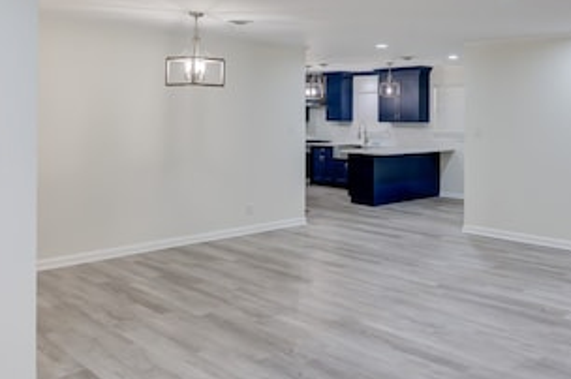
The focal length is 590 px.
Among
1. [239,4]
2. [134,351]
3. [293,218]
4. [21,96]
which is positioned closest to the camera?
[21,96]

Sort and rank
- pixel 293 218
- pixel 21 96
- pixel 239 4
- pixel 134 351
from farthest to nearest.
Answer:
pixel 293 218, pixel 239 4, pixel 134 351, pixel 21 96

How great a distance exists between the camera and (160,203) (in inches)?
275

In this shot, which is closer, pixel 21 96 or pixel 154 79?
pixel 21 96

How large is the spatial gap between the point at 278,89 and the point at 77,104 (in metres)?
2.42

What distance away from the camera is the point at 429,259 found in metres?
6.07

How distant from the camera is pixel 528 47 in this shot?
633 cm

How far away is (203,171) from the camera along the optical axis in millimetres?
7231

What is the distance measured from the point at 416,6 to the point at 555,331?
2.74 m

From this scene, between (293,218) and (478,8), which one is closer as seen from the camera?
(478,8)

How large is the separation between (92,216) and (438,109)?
6562mm

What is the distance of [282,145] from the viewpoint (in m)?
7.86

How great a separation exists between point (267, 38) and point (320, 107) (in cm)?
620

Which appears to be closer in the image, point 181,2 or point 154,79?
point 181,2

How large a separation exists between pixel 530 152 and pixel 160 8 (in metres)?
4.26

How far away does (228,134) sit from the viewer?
736cm

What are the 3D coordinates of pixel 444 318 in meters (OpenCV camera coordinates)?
(1.18, 0.95, 4.36)

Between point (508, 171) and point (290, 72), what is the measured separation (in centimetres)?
311

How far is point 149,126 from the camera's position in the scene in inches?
267

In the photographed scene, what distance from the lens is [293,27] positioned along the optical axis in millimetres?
6080

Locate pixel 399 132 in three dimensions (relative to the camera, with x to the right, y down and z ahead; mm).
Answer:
(2266, -1134, 11453)

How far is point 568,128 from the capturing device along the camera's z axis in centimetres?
603

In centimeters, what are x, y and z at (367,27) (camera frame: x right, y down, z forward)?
(84, -168, 589)
